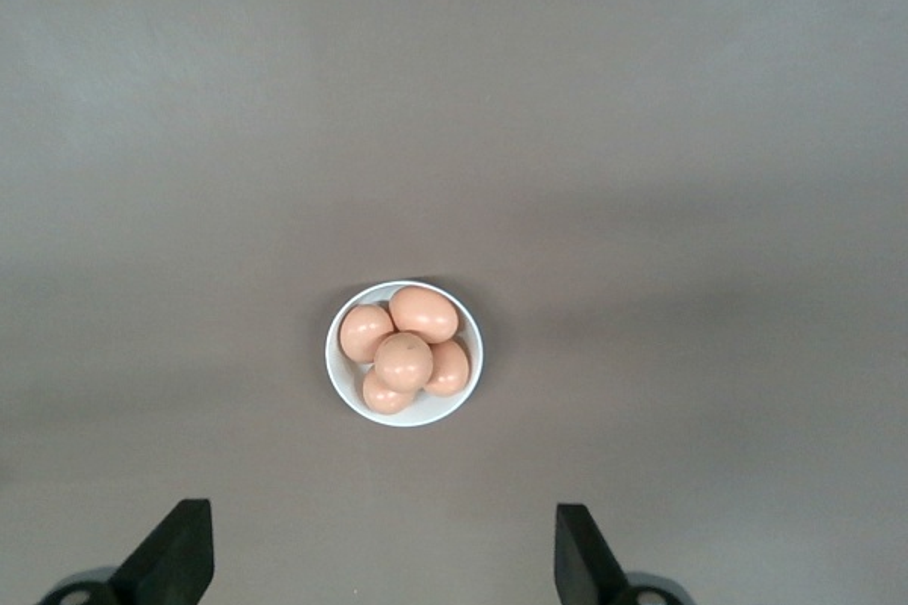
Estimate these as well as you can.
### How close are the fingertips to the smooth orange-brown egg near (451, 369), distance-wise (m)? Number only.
0.282

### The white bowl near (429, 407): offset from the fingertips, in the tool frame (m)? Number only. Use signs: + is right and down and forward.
(0.015, 0.058, 0.296)

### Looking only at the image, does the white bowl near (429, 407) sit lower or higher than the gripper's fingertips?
higher

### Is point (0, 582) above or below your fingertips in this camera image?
below

